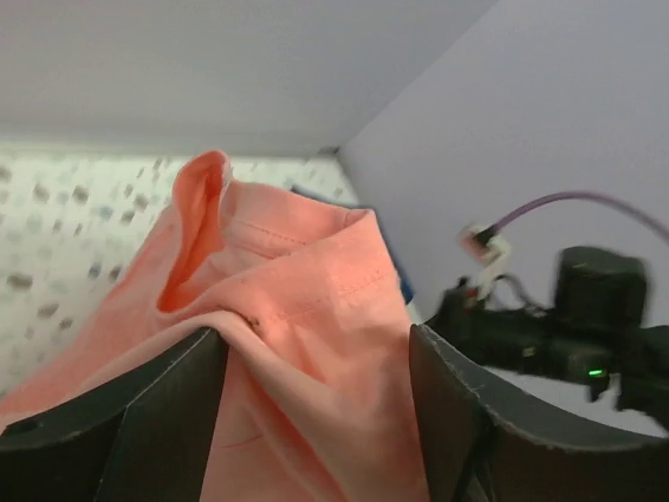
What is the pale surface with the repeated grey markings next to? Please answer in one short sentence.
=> The pale patterned surface is next to a plain grey wall-like surface.
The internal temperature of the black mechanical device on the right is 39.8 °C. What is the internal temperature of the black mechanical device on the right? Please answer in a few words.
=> 39.8 °C.
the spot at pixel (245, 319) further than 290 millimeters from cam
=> no
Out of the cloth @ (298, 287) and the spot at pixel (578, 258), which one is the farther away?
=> spot at pixel (578, 258)
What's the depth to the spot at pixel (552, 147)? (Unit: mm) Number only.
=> 752
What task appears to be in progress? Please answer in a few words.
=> Handling a pink cloth.
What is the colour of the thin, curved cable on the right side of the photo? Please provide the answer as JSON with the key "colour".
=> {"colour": "purple"}
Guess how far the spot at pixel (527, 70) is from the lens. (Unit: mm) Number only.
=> 758
